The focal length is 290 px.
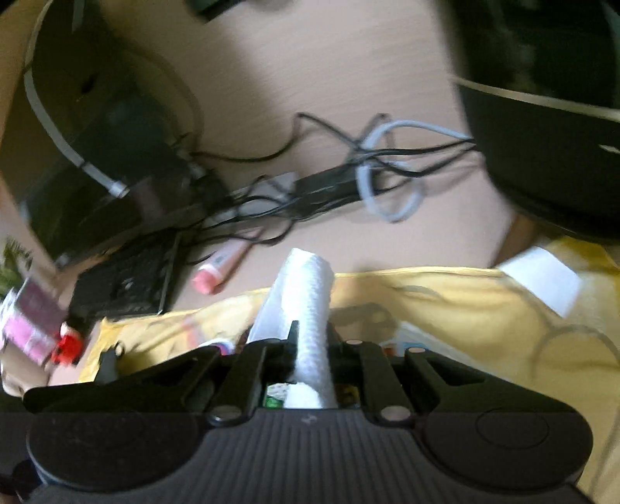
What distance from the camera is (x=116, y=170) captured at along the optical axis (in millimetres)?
311

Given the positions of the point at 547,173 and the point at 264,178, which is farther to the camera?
the point at 264,178

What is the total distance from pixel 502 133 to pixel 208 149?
42.3cm

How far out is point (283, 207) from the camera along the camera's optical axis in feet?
1.238

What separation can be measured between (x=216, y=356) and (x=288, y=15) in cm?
37.8

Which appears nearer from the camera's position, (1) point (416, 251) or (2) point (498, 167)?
(2) point (498, 167)

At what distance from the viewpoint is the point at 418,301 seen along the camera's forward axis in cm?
21.9

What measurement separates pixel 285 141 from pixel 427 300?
308 mm

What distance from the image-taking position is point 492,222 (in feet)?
0.797

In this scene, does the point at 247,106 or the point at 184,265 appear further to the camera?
the point at 184,265

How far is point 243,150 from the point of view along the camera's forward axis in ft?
1.393

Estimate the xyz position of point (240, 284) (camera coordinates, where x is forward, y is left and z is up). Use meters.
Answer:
(0.344, 0.084, -0.028)

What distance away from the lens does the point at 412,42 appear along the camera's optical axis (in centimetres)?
25.4

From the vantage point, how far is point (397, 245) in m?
0.280

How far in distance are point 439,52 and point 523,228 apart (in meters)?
0.238

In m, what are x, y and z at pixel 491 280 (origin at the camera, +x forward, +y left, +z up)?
(0.192, -0.141, -0.015)

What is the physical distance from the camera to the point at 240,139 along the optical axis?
412 mm

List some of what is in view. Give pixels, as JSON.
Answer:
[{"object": "white paper towel", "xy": [305, 302]}]
